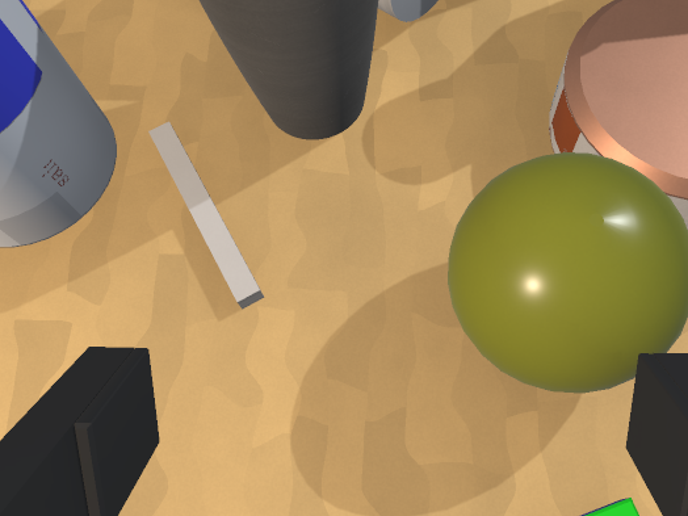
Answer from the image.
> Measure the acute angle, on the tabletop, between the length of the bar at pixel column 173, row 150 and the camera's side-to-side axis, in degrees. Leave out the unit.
61
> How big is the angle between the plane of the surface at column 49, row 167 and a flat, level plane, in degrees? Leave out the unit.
90
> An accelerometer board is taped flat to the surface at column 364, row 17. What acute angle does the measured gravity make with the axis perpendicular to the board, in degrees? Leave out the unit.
84
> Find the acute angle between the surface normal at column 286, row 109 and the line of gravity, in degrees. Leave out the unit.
81
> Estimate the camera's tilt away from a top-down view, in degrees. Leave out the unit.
23
